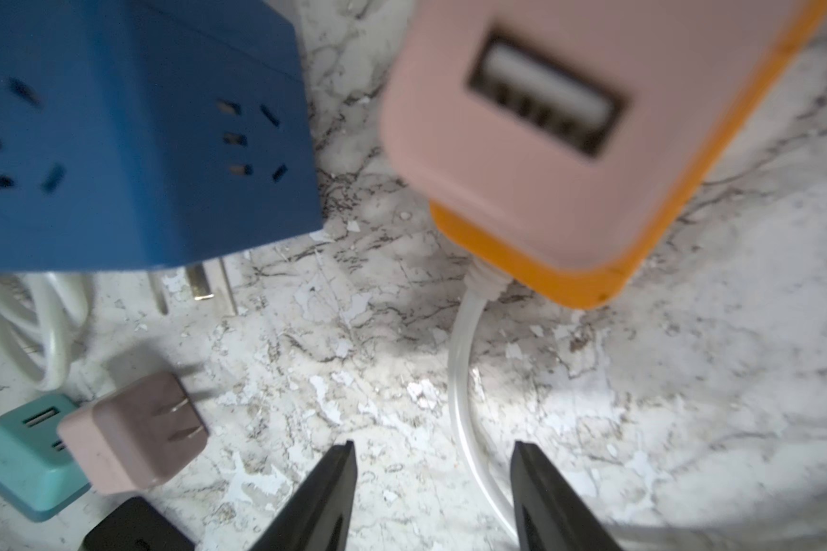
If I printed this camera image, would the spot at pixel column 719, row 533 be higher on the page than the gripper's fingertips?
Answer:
no
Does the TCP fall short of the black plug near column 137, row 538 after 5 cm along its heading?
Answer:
no
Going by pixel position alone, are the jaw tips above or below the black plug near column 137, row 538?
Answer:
above
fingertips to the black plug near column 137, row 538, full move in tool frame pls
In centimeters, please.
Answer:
15.5 cm left / 10.3 cm down / 3.3 cm forward
